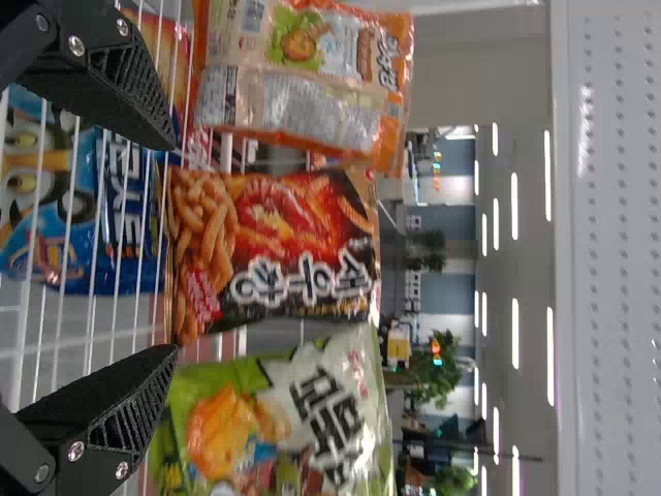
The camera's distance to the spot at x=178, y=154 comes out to 0.41m.
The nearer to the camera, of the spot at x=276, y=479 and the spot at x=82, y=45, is the spot at x=82, y=45.
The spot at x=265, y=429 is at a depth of 0.36m.
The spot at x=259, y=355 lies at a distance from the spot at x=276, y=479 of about 0.11m.
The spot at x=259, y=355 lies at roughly 0.40m from the camera.
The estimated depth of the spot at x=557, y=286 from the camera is 0.36m.
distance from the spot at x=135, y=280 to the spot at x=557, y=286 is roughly 0.40m
